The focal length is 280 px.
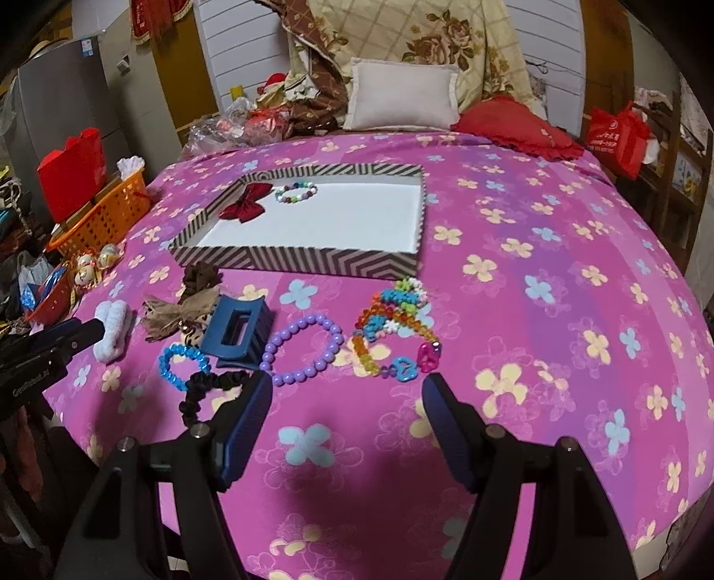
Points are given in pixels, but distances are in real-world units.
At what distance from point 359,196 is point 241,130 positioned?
2.657 ft

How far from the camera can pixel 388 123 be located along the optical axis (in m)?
0.77

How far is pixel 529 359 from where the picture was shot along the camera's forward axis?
0.19 meters

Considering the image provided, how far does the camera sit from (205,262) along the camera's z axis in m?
0.32

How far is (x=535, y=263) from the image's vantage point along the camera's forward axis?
0.26 m

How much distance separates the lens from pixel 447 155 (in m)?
0.50

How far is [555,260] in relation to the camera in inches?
10.09

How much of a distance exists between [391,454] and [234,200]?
18.25 inches

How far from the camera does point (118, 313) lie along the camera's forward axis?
255 mm

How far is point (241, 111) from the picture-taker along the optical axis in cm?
83.8

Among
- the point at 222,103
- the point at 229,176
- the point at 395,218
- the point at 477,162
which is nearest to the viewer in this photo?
the point at 395,218

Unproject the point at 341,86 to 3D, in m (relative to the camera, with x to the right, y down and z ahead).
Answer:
(-0.011, -0.839, 0.798)

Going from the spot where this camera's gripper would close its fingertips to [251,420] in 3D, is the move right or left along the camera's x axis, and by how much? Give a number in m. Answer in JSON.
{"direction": "left", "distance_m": 0.033}

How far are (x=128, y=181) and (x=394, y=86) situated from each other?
898 mm

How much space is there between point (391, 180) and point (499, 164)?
0.28 metres

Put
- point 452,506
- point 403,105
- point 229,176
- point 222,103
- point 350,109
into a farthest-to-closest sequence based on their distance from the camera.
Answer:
point 222,103 > point 350,109 > point 403,105 > point 229,176 > point 452,506

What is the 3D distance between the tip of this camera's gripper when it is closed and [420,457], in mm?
87

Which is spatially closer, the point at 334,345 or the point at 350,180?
the point at 334,345

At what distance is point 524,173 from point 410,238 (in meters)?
0.36

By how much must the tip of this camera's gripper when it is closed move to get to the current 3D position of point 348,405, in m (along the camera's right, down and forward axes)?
(0.002, 0.037, 0.061)

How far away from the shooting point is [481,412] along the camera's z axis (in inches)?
6.66

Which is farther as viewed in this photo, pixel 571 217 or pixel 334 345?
pixel 571 217

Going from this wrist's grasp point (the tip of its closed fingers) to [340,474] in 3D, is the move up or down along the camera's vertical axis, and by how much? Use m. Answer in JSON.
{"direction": "down", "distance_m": 0.076}

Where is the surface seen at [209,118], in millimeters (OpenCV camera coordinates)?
(-553, -763, 822)

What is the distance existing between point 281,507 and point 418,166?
0.44 m

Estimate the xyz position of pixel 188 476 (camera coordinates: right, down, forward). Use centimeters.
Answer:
(-4.0, 4.4, 5.1)

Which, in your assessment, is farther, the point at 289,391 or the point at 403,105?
the point at 403,105
